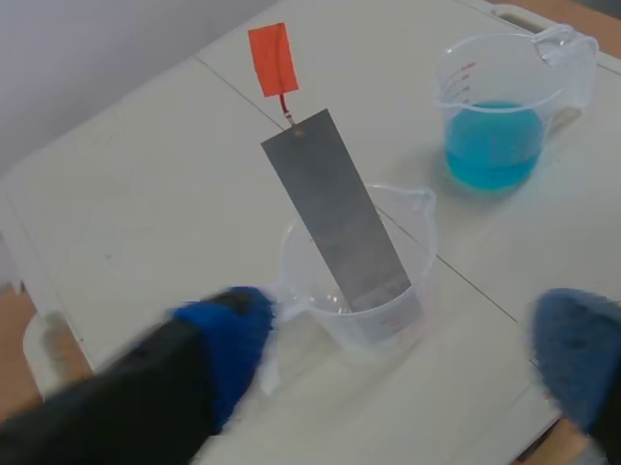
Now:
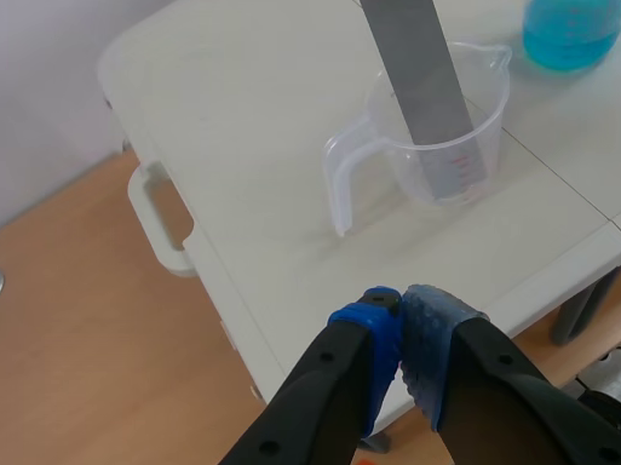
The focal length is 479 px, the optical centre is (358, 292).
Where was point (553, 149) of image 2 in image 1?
[491, 277]
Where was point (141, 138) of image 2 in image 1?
[37, 282]
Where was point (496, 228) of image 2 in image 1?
[440, 374]
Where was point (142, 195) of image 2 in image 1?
[40, 351]
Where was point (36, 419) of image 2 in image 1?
out of view
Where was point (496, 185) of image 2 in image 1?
[435, 323]
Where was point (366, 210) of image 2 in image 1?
[295, 359]
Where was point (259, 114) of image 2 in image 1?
[172, 248]
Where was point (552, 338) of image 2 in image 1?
hidden
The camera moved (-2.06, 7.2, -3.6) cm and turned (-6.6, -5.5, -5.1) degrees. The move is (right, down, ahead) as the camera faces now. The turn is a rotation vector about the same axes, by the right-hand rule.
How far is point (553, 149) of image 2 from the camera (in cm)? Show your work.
In image 1: (491, 277)
Lens distortion: small
With the camera's turn undone = (491, 277) rotated by (6.6, 5.5, 5.1) degrees = (547, 235)
Shift in y = 235 - 149 = 86 px
Pixels from centre = 235 - 292 = -57 px
Depth = (focal length · move down - pixels from centre · move ahead) / shift = (479 · 7.2 - (-57) · (-3.6)) / 86 = (3448.8 - 205.2) / 86 = 3243.6 / 86 = 37.7 cm
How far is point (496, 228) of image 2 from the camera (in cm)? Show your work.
In image 1: (440, 374)
Lens distortion: small
With the camera's turn undone = (440, 374) rotated by (6.6, 5.5, 5.1) degrees = (481, 328)
Shift in y = 328 - 228 = 100 px
Pixels from centre = 328 - 292 = 36 px
Depth = (focal length · move down - pixels from centre · move ahead) / shift = (479 · 7.2 - 36 · (-3.6)) / 100 = (3448.8 - (-129.6)) / 100 = 3578.4 / 100 = 35.8 cm
